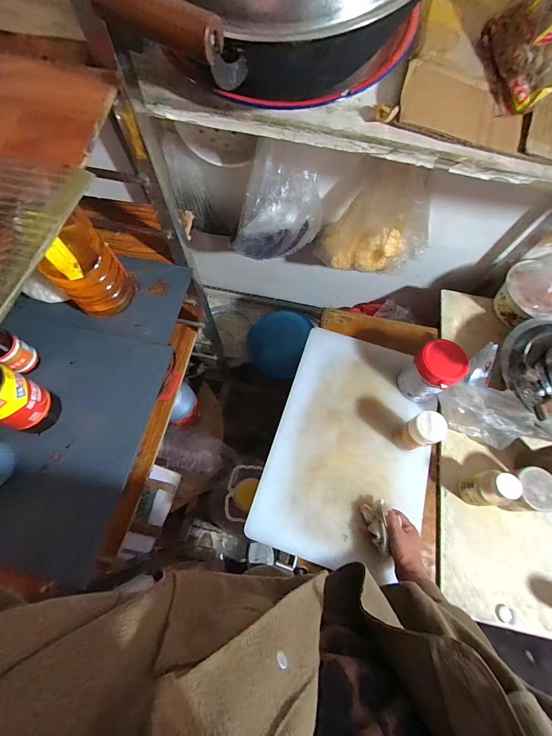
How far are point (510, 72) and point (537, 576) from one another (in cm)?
83.9

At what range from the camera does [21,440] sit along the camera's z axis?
1.724 ft

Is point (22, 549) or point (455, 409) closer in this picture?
point (22, 549)

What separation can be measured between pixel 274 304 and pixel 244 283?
147mm

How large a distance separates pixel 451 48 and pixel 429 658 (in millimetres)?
655

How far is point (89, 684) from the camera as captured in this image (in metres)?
0.14

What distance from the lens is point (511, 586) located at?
24.75 inches

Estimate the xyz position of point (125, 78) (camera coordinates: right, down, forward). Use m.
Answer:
(-0.181, -0.349, 0.391)

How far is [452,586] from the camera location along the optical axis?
63.3 centimetres

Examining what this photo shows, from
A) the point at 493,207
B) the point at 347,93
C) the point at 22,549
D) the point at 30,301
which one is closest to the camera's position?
the point at 347,93

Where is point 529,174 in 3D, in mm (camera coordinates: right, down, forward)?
(337, -257, 430)

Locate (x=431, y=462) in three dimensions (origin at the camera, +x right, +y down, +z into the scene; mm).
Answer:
(357, 217, 743)

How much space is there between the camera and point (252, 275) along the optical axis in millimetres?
1284

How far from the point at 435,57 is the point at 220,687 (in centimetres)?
65.7

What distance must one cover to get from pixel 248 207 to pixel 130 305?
331 millimetres

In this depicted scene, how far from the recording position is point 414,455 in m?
0.75

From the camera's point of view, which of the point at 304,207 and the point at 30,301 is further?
the point at 304,207

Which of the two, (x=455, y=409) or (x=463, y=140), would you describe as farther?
(x=455, y=409)

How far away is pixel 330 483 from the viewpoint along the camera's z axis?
2.310 feet

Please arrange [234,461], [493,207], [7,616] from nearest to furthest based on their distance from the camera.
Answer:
[7,616]
[493,207]
[234,461]

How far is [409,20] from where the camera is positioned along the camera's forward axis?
410 millimetres

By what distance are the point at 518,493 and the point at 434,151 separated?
0.60m

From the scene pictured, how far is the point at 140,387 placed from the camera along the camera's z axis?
595 millimetres
